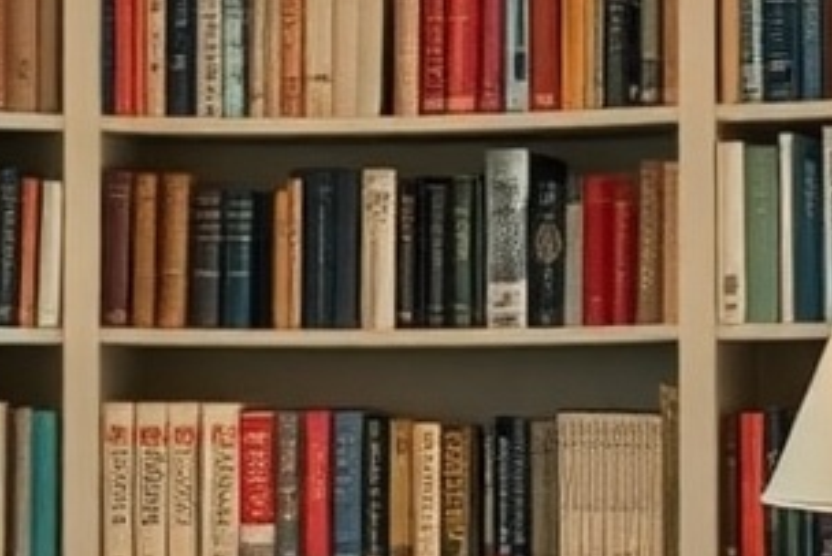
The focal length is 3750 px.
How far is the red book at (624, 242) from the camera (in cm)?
546.9
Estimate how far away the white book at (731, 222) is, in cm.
534.8
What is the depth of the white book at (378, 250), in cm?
555.9
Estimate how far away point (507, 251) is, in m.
5.492
